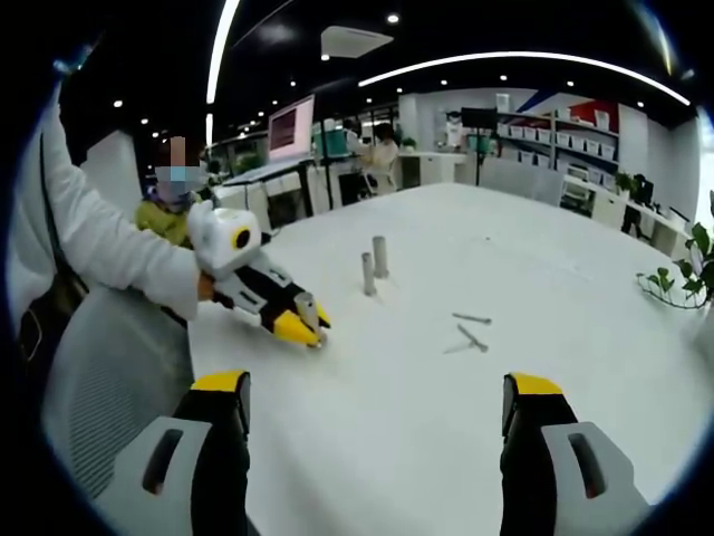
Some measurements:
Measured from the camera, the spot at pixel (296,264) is 446 mm away.
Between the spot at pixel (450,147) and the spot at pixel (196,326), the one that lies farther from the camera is the spot at pixel (450,147).
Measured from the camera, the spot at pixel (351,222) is 625 mm away.
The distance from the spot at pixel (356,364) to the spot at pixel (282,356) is 87 mm.
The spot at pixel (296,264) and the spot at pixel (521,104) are 5918 mm apart.
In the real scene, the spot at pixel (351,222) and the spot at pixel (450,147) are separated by 4530 mm, point to point.
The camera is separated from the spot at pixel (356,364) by 235 mm.
